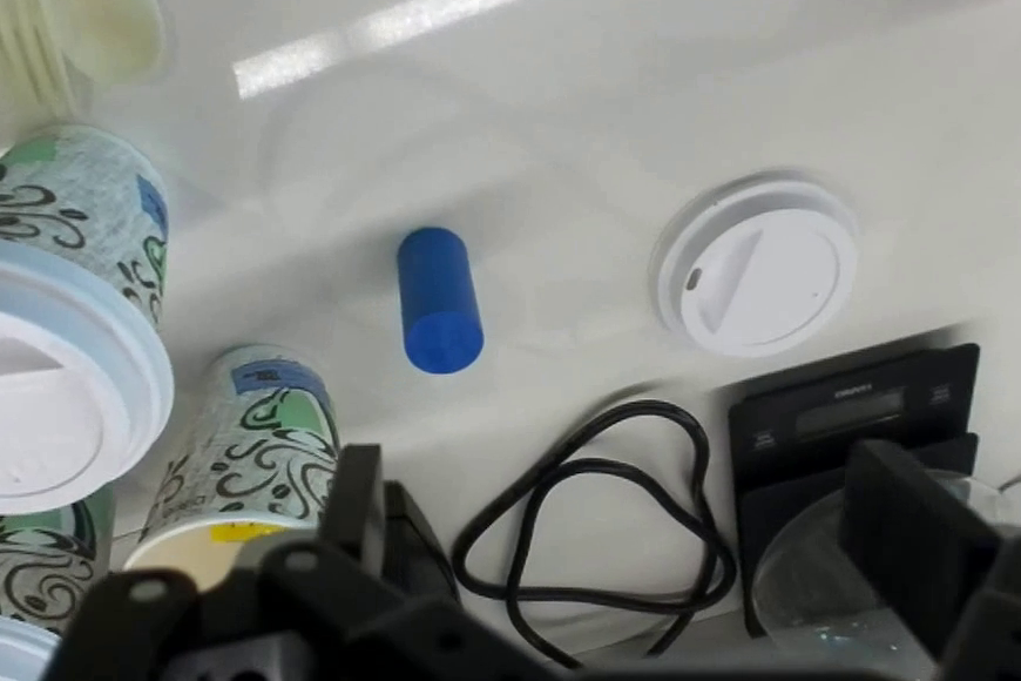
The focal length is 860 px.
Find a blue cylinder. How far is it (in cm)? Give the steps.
Position in the image: (437, 291)
Endpoints: (401, 304), (475, 297)
Size in pixels = sqrt((475 - 401)^2 + (304 - 297)^2) = 74 px
True size: about 2.8 cm
Distance = focal length * true size / size in pixels = 860 * 2.8 / 74 = 32.5 cm
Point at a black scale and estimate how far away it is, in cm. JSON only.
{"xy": [897, 400], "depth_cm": 42.0}
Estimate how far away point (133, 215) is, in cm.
28.2
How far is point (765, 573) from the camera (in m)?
0.459
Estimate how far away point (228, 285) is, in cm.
35.7
